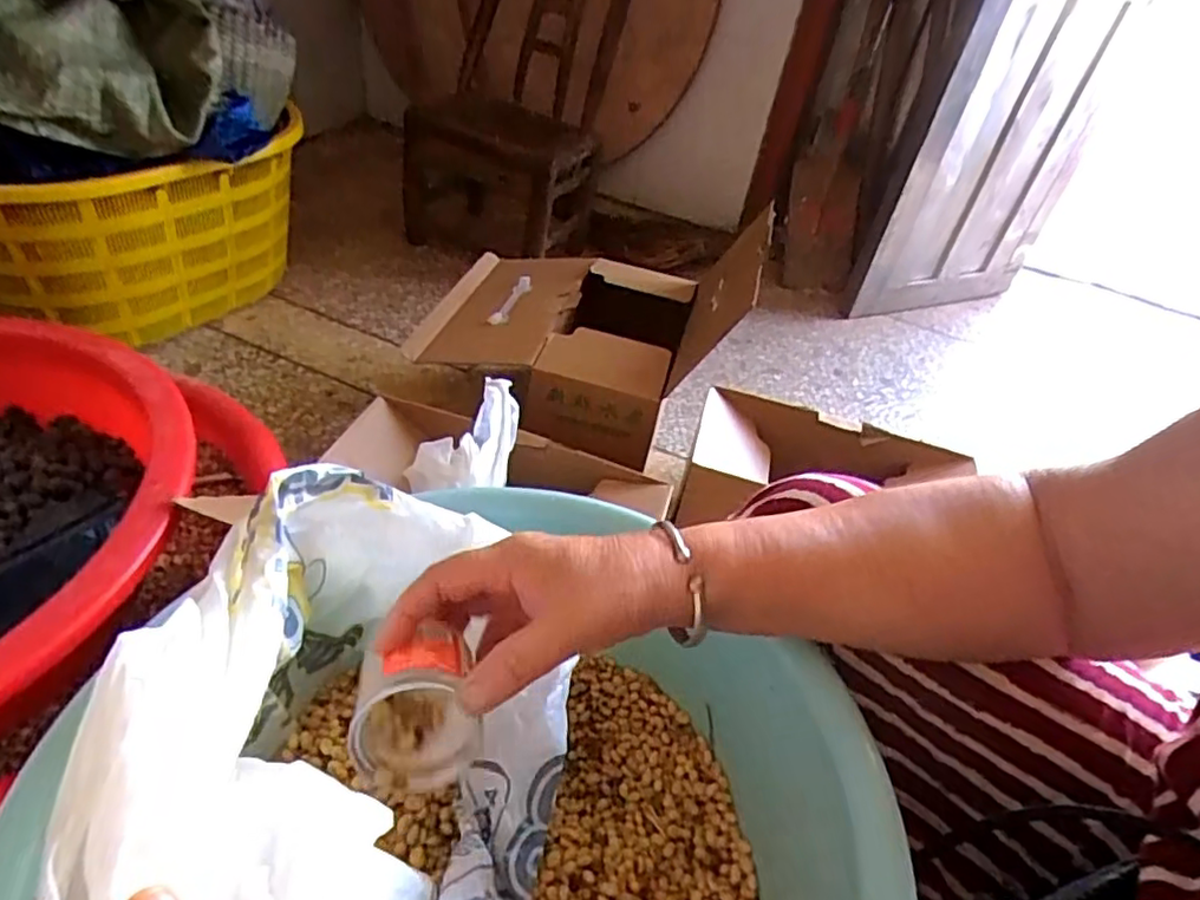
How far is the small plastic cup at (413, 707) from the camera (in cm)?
33.4
